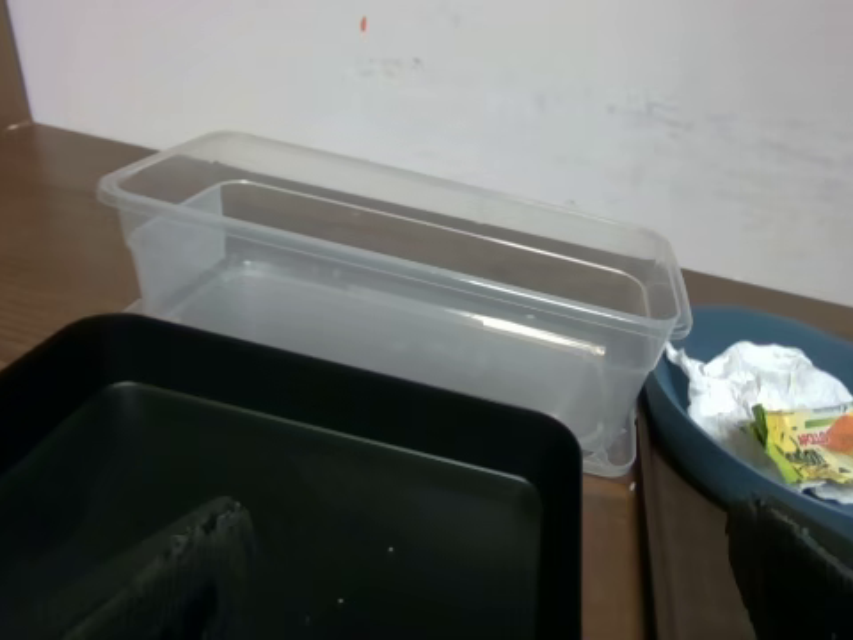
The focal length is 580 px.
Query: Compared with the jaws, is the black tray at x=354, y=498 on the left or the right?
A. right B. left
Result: B.
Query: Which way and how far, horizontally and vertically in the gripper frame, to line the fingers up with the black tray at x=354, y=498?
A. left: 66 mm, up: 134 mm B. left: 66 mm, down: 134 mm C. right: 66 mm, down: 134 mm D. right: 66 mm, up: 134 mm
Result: B.
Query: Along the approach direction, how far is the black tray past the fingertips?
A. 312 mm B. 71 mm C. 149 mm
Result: C.
